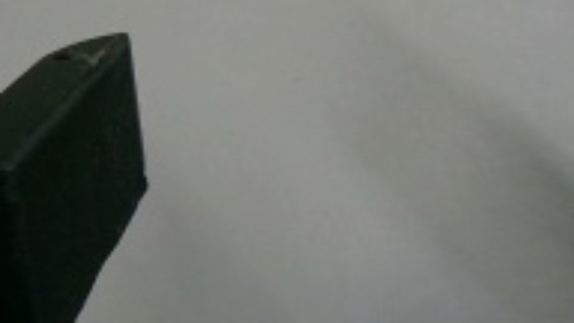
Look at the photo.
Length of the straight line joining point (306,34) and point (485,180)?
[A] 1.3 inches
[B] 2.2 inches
B
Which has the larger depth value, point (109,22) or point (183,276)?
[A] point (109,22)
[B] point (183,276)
A
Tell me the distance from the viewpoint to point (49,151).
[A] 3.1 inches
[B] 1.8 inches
A
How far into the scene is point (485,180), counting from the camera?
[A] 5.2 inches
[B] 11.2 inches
A
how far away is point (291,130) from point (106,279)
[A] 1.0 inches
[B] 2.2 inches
B
